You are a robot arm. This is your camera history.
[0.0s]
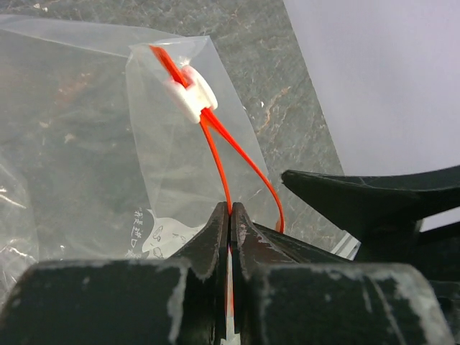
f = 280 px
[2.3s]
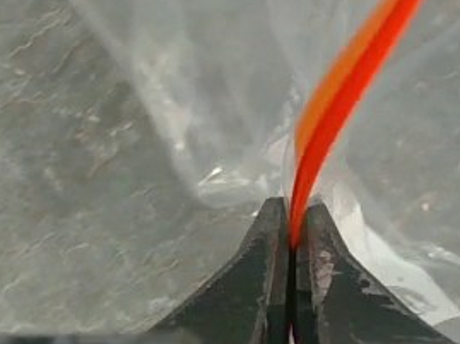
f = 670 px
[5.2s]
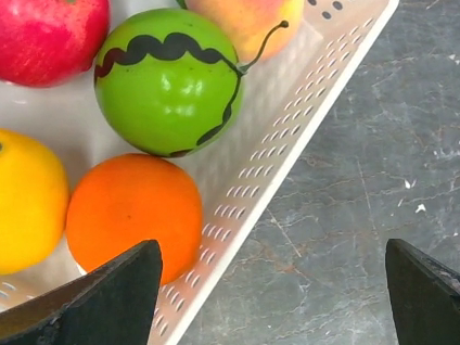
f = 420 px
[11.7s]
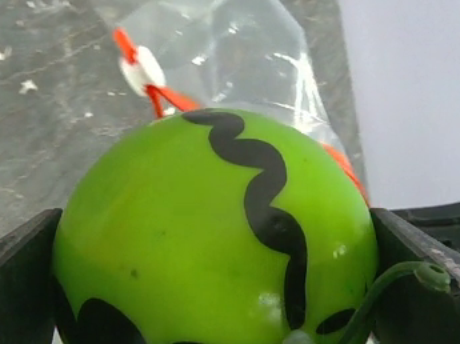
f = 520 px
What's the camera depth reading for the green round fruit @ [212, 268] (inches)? 3.9in
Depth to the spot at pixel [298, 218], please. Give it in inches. 4.1in
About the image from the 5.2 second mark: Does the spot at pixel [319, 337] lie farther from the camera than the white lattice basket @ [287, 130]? yes
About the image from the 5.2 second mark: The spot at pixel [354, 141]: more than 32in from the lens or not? no
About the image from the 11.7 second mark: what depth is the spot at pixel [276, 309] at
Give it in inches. 4.0in
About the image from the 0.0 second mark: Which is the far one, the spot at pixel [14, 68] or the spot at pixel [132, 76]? the spot at pixel [132, 76]
